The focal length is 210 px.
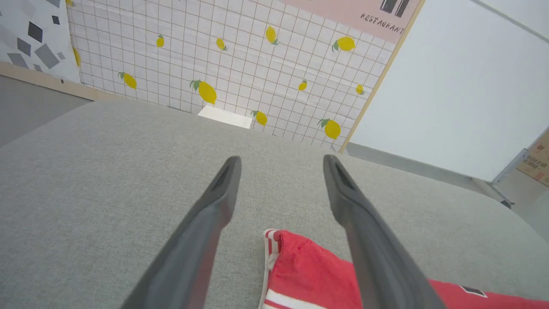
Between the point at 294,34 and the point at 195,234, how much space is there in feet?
2.780

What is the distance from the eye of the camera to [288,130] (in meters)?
0.998

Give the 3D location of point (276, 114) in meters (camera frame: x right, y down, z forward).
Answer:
(0.012, -0.148, 0.957)

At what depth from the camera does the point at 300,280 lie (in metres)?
0.193

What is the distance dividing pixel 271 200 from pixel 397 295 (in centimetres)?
25.2

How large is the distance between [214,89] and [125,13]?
42.4cm

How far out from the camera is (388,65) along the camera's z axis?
82.0 cm

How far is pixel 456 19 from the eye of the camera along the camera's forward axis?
86.4 cm

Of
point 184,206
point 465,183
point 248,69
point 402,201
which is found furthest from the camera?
point 465,183

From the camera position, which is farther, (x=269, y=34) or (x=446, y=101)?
(x=446, y=101)

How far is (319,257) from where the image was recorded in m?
0.209

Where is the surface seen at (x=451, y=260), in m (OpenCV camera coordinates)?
(0.264, 0.169, 0.296)

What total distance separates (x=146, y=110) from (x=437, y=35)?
1181 millimetres

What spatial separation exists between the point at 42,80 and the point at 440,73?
1.911 metres

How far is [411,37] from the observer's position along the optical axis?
3.002 ft

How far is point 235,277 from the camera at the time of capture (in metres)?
0.205

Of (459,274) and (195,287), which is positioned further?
(459,274)

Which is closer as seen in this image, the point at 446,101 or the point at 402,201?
the point at 402,201

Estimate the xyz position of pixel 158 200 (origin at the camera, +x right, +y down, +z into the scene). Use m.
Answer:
(-0.139, 0.065, 0.250)

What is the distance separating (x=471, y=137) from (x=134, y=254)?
1607mm

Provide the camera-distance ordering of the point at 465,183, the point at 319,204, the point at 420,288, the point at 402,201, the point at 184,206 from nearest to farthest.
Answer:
the point at 420,288 → the point at 184,206 → the point at 319,204 → the point at 402,201 → the point at 465,183

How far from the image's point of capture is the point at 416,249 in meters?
0.293

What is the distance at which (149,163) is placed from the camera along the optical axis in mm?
294
